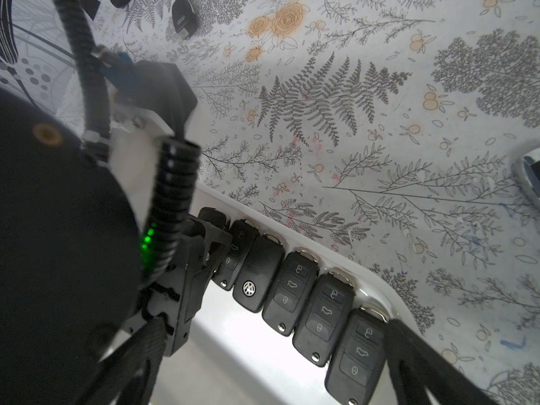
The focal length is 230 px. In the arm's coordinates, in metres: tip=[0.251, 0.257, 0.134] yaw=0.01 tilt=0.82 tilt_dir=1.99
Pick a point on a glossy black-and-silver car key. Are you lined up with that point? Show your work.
Glossy black-and-silver car key: pixel (327, 308)
Going straight down, the gripper lands at: (323, 302)
Gap right in the picture: about 0.003 m
Gap up in the picture: about -0.004 m
Picture right, in the arm's axes = (cos(yaw), sin(yaw)) = (cos(0.01), sin(0.01)) = (1.000, 0.010)
Picture up, in the arm's axes = (-sin(yaw), cos(yaw)) = (-0.010, 1.000)
Move = gap right * picture right + gap up * picture up = 0.003 * (1.000, 0.010) + (-0.004) * (-0.010, 1.000) = (0.003, -0.004) m
New position = tip + move = (0.251, 0.257) + (0.003, -0.004) = (0.254, 0.253) m
Length of the move = sqrt(0.003^2 + (-0.004)^2) = 0.005 m
Lined up (within 0.02 m)? 0.005 < 0.02, so yes
